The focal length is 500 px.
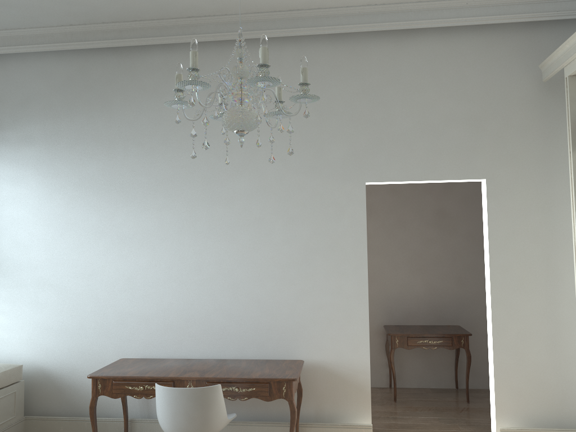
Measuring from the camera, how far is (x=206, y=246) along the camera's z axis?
3.98 metres

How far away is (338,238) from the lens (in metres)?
3.87

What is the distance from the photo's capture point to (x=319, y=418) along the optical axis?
3804 millimetres

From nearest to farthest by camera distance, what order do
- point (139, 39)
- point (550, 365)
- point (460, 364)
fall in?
point (550, 365), point (139, 39), point (460, 364)

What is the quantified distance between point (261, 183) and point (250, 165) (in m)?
0.17

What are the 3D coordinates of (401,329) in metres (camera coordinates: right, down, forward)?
(1.15, 1.15, 5.08)

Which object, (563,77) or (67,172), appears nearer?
(563,77)

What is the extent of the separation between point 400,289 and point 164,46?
338 cm

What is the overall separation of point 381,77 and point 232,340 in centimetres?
237

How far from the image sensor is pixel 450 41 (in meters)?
3.87

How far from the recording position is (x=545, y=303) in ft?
12.1

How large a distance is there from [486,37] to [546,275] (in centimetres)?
186

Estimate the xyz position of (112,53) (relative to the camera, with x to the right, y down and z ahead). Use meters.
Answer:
(-1.47, -1.36, 4.17)

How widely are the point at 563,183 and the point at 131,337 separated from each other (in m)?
3.54

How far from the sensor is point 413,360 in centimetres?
532

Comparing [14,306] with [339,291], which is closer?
[339,291]

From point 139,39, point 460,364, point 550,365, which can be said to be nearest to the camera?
point 550,365

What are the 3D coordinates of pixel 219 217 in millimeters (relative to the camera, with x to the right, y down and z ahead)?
(-550, 16, 3985)

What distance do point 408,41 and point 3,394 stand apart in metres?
4.09

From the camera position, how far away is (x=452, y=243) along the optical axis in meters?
5.35

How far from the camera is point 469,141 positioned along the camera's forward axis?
381cm

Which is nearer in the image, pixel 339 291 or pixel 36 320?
pixel 339 291

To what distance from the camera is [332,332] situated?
3831 mm
